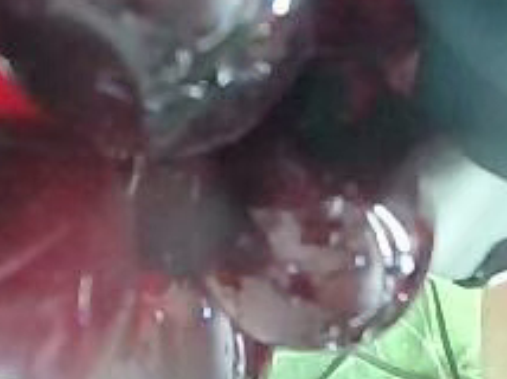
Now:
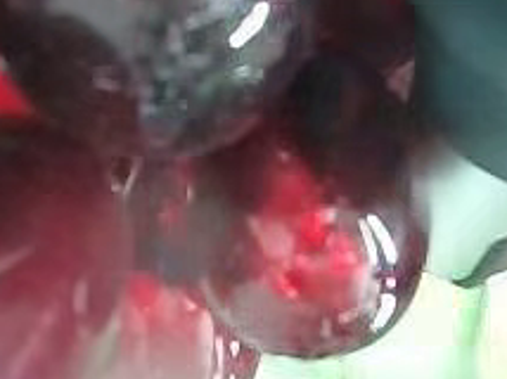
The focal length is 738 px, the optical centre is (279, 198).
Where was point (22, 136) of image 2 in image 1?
on the gripper
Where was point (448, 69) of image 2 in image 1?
on the gripper
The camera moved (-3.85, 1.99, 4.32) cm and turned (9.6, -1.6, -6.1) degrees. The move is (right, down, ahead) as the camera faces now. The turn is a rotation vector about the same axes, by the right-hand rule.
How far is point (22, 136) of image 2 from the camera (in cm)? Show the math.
Same point in image 1: it moves with the camera, so can't triangulate
Estimated depth ≈ 6.4 cm
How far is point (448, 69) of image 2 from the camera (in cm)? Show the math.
Same point in image 1: it moves with the camera, so can't triangulate
Estimated depth ≈ 6.3 cm
